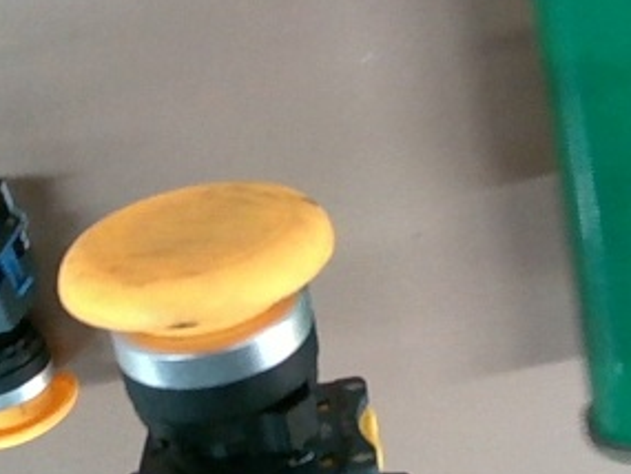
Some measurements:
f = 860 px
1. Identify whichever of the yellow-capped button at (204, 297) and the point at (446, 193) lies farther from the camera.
point at (446, 193)
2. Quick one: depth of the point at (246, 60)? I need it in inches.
9.8
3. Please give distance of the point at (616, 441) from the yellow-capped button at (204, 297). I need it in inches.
6.0
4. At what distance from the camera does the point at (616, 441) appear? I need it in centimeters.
22.7
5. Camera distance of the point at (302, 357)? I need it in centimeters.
13.2
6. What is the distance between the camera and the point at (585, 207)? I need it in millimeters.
199
